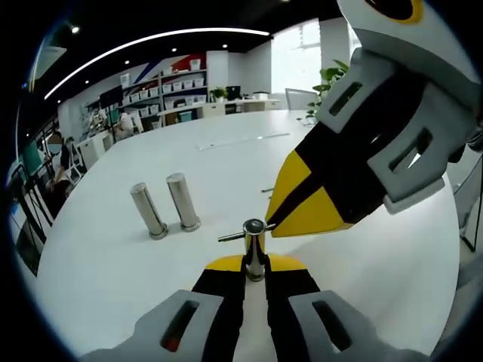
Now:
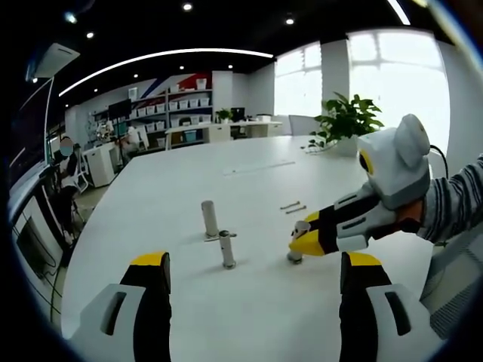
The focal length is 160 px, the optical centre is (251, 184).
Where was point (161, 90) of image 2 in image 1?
[154, 73]
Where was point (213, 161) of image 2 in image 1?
[193, 136]
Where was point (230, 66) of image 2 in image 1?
[225, 46]
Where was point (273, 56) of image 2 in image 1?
[269, 34]
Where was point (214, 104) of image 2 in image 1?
[209, 84]
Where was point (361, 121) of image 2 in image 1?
hidden
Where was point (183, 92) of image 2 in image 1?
[176, 74]
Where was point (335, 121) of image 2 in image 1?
hidden
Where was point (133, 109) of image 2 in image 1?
[126, 95]
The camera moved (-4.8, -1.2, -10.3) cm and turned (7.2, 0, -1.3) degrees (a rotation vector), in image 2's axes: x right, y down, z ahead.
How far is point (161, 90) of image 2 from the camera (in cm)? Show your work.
Match in image 1: (154, 73)
Lens distortion: too large to triangulate
Depth ≈ 404.5 cm
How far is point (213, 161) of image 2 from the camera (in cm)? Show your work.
Match in image 1: (193, 136)
Lens distortion: too large to triangulate
Depth ≈ 65.6 cm
